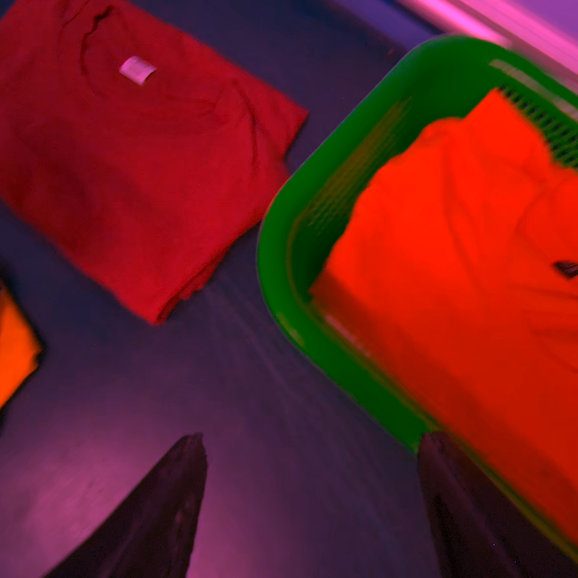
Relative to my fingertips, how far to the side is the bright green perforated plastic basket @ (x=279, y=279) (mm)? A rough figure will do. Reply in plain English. The left-right offset of the bright green perforated plastic basket @ (x=279, y=279) with respect to the end effector is 16 millimetres left.
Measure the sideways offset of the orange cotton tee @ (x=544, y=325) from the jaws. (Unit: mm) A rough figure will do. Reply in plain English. The left/right displacement of the orange cotton tee @ (x=544, y=325) relative to the tool tip is 191 millimetres right.
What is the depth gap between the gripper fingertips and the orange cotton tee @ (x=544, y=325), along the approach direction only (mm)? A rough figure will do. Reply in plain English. The forward offset of the orange cotton tee @ (x=544, y=325) from the gripper's fingertips along the tool axis is 156 millimetres.
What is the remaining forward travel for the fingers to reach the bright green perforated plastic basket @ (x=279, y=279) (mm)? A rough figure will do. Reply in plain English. For the fingertips to be even with the bright green perforated plastic basket @ (x=279, y=279), the arm must advance 111 millimetres.
